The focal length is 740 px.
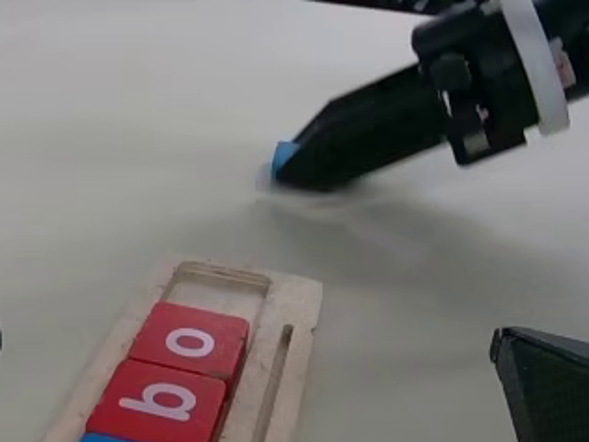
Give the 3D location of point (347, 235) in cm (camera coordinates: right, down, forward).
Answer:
(2.2, 0.7, 31.5)

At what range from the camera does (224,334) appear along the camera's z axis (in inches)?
8.61

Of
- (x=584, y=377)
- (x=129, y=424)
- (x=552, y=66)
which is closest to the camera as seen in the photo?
(x=584, y=377)

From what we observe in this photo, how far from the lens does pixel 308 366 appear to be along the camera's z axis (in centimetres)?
23.4

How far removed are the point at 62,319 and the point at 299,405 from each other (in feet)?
0.274

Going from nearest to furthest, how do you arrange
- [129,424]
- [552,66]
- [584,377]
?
1. [584,377]
2. [129,424]
3. [552,66]

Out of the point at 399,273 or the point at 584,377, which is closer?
the point at 584,377

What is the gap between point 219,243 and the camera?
0.959 feet

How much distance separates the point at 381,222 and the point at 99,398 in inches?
6.68

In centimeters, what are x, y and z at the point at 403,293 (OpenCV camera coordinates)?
(4.0, 2.8, 28.1)

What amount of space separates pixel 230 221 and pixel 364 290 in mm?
66

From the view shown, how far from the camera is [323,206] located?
1.095 feet

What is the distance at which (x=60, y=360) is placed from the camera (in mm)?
214

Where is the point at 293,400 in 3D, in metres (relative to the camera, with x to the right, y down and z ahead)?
(0.000, 0.052, 0.209)

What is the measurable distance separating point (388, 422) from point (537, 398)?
0.422 ft

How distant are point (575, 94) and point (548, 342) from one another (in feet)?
0.754

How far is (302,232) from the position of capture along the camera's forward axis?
0.310 m

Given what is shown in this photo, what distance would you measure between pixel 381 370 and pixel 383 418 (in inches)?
0.88

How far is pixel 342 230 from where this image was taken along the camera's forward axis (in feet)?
1.041

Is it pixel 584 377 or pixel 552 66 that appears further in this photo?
pixel 552 66

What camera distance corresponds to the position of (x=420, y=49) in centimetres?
29.6

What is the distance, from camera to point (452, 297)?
0.926 ft

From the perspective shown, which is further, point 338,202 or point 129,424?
point 338,202
